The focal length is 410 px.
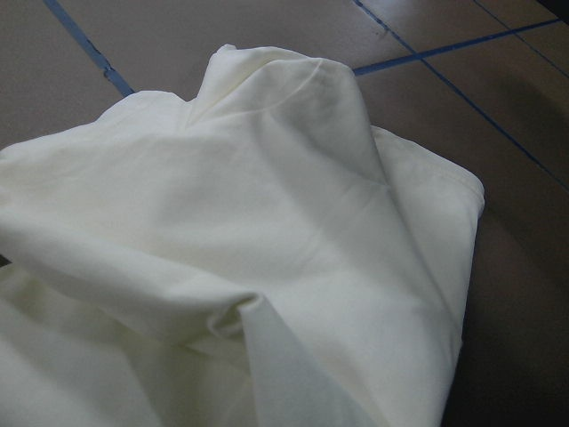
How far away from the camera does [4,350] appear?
6.54 inches

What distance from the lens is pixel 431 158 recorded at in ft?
1.237

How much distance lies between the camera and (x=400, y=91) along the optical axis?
0.463m

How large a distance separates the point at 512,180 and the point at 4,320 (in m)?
0.459

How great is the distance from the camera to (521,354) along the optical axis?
0.954 ft

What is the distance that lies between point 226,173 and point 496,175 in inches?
12.32

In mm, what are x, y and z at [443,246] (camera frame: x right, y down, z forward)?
(120, 24, 314)

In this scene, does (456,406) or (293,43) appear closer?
(456,406)

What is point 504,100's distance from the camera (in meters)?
0.570

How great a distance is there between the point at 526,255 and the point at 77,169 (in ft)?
1.188

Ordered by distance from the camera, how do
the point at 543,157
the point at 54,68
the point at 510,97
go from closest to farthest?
the point at 54,68 → the point at 543,157 → the point at 510,97

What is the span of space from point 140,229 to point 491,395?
23.5 cm

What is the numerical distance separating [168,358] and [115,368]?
0.023m

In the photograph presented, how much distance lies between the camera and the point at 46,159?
219mm

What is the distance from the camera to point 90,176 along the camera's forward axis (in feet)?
0.738

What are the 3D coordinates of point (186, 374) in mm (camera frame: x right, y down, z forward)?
(-45, 72, 189)

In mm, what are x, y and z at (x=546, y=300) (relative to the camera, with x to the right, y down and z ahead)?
(215, 70, 339)

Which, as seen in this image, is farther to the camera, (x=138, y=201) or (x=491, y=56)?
(x=491, y=56)

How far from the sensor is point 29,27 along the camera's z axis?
0.960ft

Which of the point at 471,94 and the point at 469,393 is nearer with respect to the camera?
the point at 469,393

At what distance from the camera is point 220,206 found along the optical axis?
0.804 ft

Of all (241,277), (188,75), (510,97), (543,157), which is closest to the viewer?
(241,277)

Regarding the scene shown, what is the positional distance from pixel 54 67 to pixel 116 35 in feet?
0.221
